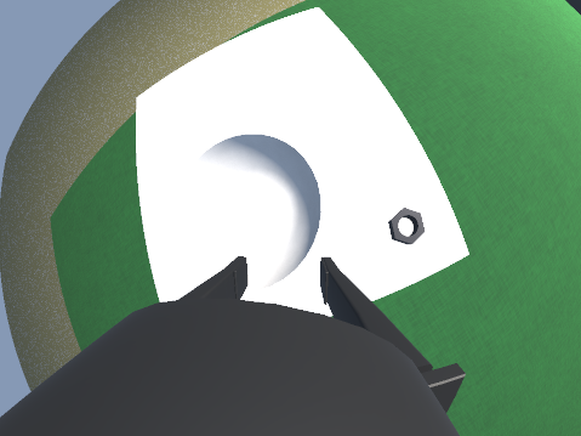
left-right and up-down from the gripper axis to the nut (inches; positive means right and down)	[4.1, -1.2]
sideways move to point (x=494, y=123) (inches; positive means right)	8.7
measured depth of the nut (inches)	7.0
